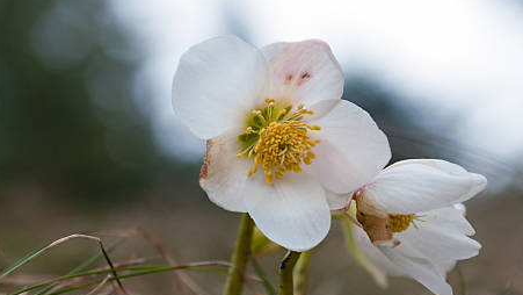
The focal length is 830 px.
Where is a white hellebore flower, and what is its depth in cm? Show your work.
Location: (277, 134)
Endpoints: (201, 43), (340, 206)
Span in pixels = sqrt((340 - 201)^2 + (206 - 43)^2) = 214 px
Real span ≈ 6.5 cm
Distance from the camera = focal length * real span / span in pixels = 830 * 6.5 / 214 = 25.2 cm
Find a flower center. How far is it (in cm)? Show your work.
Location: (278, 139)
Endpoints: (251, 174), (302, 105)
Span in pixels = sqrt((302 - 251)^2 + (174 - 105)^2) = 86 px
Real span ≈ 2.7 cm
Distance from the camera = focal length * real span / span in pixels = 830 * 2.7 / 86 = 26.1 cm
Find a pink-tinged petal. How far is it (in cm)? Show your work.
Location: (421, 186)
Endpoints: (363, 193), (485, 179)
Span in pixels = sqrt((485 - 363)^2 + (193 - 179)^2) = 123 px
Real span ≈ 3.5 cm
Distance from the camera = focal length * real span / span in pixels = 830 * 3.5 / 123 = 23.6 cm
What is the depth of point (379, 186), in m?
0.246
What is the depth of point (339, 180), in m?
0.253
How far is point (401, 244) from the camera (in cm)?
25.4
